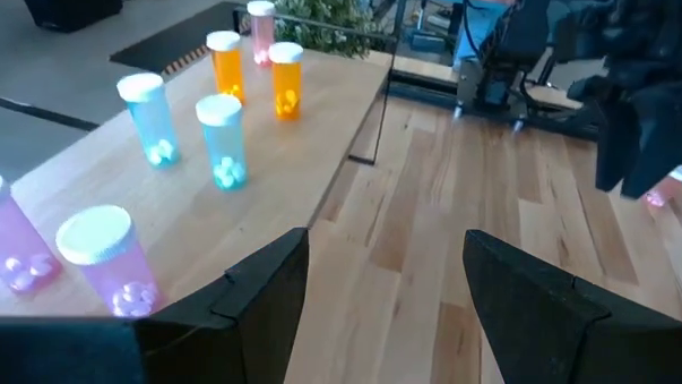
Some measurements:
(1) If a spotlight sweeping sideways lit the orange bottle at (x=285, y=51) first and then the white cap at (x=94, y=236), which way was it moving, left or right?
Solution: left
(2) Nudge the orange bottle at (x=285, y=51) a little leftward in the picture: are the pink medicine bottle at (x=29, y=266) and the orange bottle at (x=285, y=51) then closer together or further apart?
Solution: closer together
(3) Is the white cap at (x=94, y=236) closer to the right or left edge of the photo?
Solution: left
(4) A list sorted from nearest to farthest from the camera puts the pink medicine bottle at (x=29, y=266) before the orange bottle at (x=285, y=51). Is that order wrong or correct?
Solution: correct
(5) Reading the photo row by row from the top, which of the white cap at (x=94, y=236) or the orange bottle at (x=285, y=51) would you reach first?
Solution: the orange bottle
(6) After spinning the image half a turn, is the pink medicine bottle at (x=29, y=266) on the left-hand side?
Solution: no
